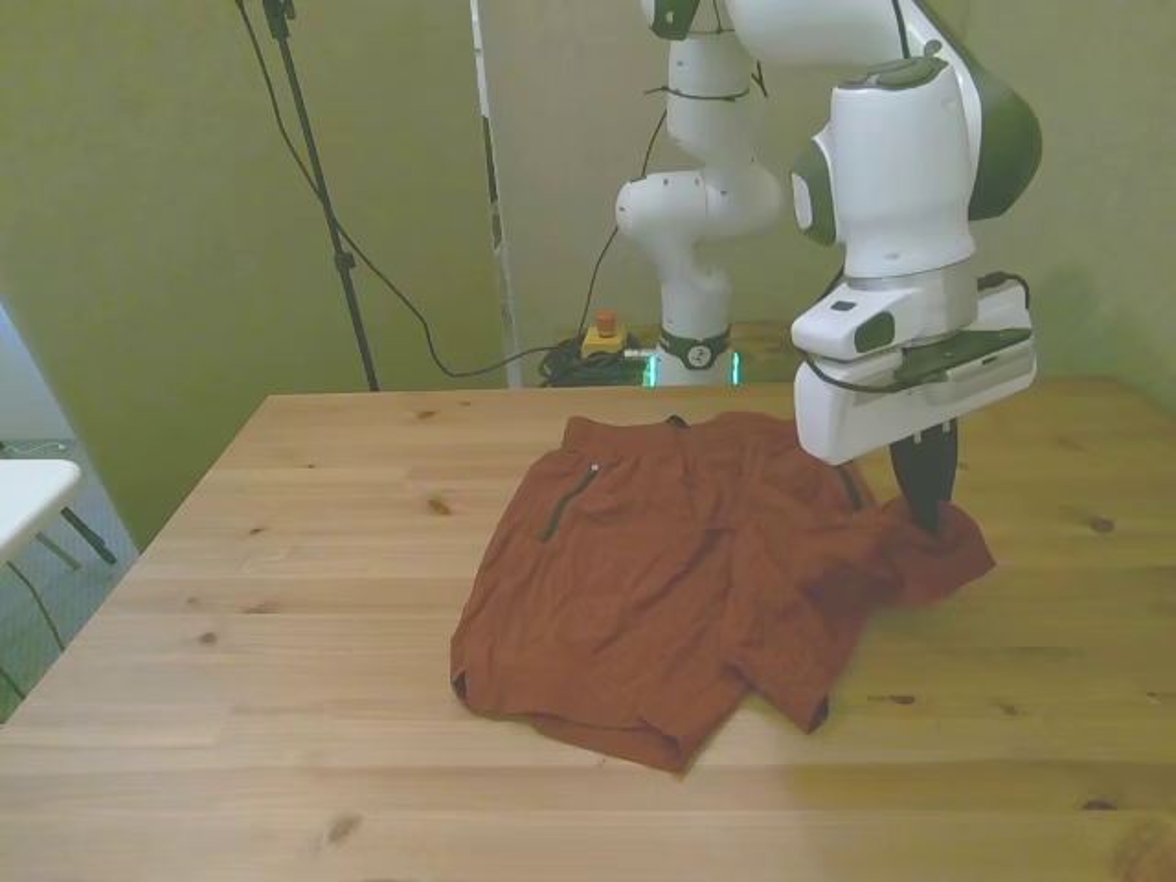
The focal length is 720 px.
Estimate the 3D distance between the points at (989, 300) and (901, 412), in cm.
11.3
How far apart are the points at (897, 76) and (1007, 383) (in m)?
0.25
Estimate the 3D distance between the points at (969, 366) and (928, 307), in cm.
8.4
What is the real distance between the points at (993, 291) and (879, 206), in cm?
14.2
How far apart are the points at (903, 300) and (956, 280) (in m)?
0.04
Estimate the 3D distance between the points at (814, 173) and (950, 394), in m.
0.19
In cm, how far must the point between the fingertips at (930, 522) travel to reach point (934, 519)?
1.6
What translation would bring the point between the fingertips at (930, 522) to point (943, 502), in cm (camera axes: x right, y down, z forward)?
0.2, -1.8, -1.7
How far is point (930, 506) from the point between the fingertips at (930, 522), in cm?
2.7
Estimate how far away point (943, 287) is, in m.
0.48
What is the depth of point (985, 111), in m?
0.53
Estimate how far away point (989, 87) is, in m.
0.55
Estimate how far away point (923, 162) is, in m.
0.46
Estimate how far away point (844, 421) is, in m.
0.52
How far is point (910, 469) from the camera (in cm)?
56.2
